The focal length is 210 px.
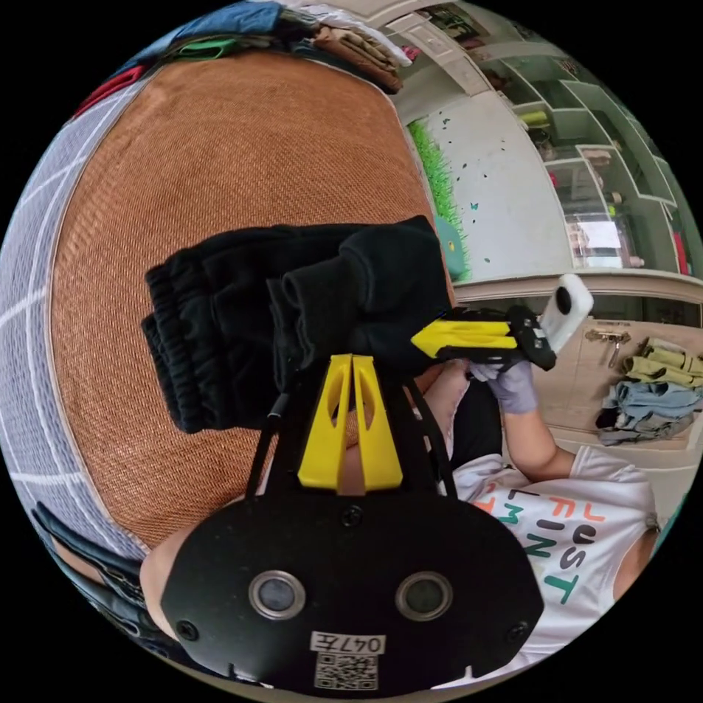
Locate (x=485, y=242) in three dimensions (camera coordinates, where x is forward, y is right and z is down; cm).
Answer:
(115.1, 93.1, -76.9)

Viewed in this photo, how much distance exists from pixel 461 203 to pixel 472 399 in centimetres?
149.6

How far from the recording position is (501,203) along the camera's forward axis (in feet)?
3.13

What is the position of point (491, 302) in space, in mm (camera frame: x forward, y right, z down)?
(1475, 1176, -415)

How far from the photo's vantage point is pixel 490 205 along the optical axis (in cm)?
101.8

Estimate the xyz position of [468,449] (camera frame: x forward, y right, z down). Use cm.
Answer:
(40.9, 27.6, 23.1)

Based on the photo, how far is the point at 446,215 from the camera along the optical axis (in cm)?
128.0

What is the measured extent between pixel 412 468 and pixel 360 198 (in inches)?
16.51

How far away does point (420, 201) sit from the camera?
443mm

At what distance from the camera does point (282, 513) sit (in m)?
0.04

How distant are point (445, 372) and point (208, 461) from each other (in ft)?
1.54

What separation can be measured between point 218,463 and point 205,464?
1.7 cm

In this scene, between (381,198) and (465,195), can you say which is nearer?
(381,198)

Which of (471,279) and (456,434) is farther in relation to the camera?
(471,279)

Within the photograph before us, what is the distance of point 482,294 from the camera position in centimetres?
148.5

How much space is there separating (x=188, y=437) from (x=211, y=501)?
0.09m

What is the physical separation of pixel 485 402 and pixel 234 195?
25.61 inches

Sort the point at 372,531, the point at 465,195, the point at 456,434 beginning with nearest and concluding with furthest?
the point at 372,531, the point at 456,434, the point at 465,195

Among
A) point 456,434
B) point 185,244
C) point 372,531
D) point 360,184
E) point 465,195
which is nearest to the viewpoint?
point 372,531

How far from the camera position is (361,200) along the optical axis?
327mm

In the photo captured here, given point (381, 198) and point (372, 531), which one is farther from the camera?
point (381, 198)

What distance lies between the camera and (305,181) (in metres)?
0.26

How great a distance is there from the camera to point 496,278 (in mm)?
1183
